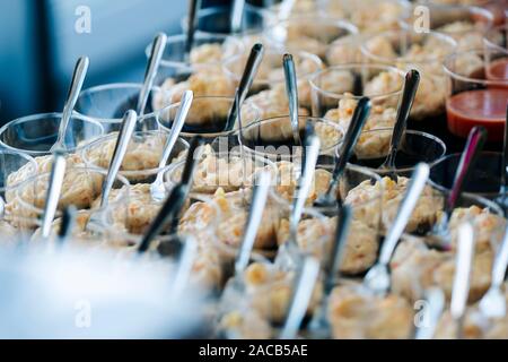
Question: how long the cup rim at (72,169) is?
a: 15.3 centimeters b: 10.3 centimeters c: 6.9 centimeters
Answer: c

Question: Now determine: the spoon handle at (462,275) or the clear plastic cup at (70,194), which is farther from the camera?
a: the clear plastic cup b: the spoon handle
Answer: a

Question: Measure longest side of the clear plastic cup at (70,194).
a: 3.6 centimeters b: 17.0 centimeters c: 7.8 centimeters
Answer: c

Question: Need depth of the cup rim at (72,169) from the camera.
a: 410.4 centimeters b: 40.3 centimeters c: 87.4 centimeters d: 189.3 centimeters
Answer: c

